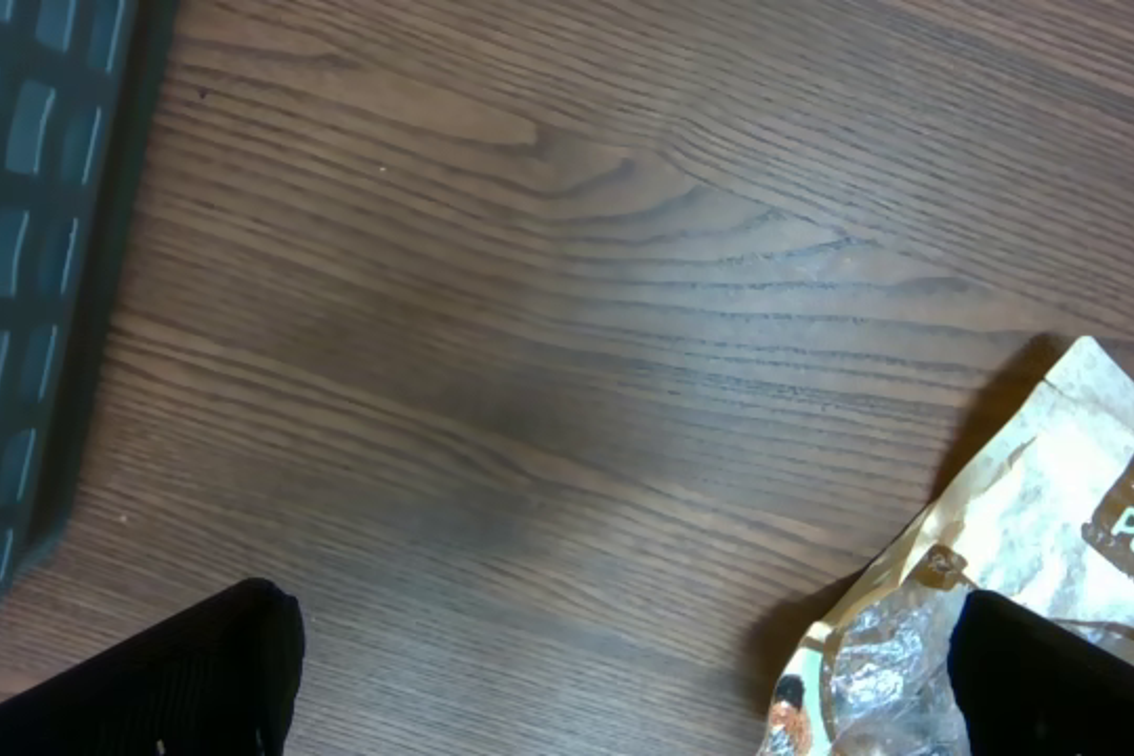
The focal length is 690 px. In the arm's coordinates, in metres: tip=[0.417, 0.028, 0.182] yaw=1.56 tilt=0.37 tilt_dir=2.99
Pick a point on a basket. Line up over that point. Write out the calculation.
Basket: at (22, 274)
Where the gripper would land: (592, 417)
Offset right in the picture ~ -0.171 m
Offset up in the picture ~ 0.052 m
Picture right, in the arm's axes = (cos(yaw), sin(yaw)) = (cos(1.56), sin(1.56)) = (0.011, 1.000)
Picture up, in the arm's axes = (-sin(yaw), cos(yaw)) = (-1.000, 0.011)
Move = offset right * picture right + offset up * picture up = -0.171 * (0.011, 1.000) + 0.052 * (-1.000, 0.011) = (-0.054, -0.170) m
New position = tip + move = (0.417, 0.028) + (-0.054, -0.170) = (0.363, -0.142) m
Distance to move = sqrt((-0.054)**2 + (-0.170)**2) = 0.178 m
Lined up already (within 0.02 m)? 0.178 >= 0.02, so no
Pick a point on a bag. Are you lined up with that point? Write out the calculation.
Bag: at (1057, 549)
Where the gripper would land: (592, 417)
Offset right in the picture ~ 0.181 m
Offset up in the picture ~ -0.046 m
Picture right, in the arm's axes = (cos(yaw), sin(yaw)) = (cos(1.56), sin(1.56)) = (0.011, 1.000)
Picture up, in the arm's axes = (-sin(yaw), cos(yaw)) = (-1.000, 0.011)
Move = offset right * picture right + offset up * picture up = 0.181 * (0.011, 1.000) + (-0.046) * (-1.000, 0.011) = (0.048, 0.180) m
New position = tip + move = (0.417, 0.028) + (0.048, 0.180) = (0.465, 0.208) m
Distance to move = sqrt(0.048**2 + 0.180**2) = 0.186 m
Lined up (within 0.02 m)? 0.186 >= 0.02, so no
